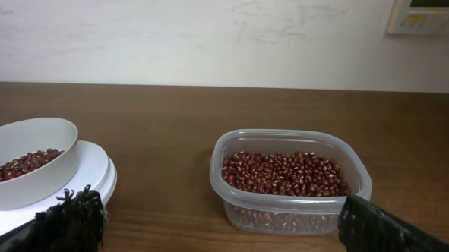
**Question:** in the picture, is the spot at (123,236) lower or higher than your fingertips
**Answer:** lower

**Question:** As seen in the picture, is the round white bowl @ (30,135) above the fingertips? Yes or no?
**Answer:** yes

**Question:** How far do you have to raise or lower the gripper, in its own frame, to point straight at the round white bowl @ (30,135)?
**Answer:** down 0.083 m

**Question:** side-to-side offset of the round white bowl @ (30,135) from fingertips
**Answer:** left 0.250 m

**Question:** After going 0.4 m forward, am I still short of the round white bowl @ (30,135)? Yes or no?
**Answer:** no

